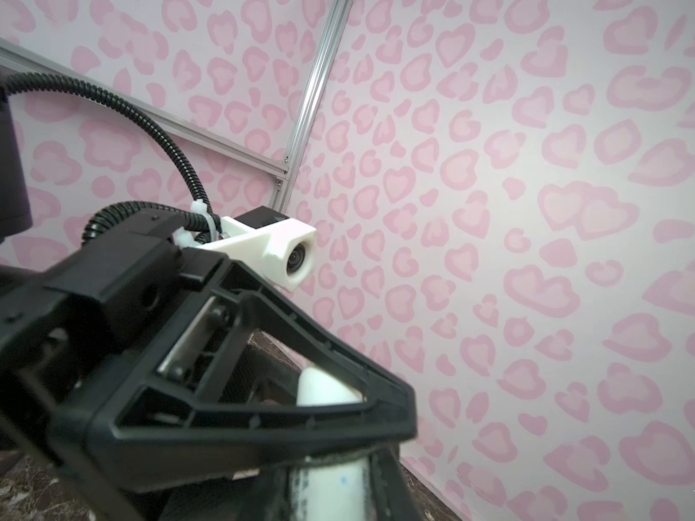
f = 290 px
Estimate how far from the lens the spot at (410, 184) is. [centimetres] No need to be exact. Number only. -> 62
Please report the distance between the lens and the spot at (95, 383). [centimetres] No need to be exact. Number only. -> 6
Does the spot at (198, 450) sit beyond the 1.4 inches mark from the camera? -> Yes
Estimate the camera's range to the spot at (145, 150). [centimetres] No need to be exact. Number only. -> 52
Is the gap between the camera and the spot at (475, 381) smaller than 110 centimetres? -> Yes
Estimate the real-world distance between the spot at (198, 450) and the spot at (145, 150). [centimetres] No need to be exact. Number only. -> 61
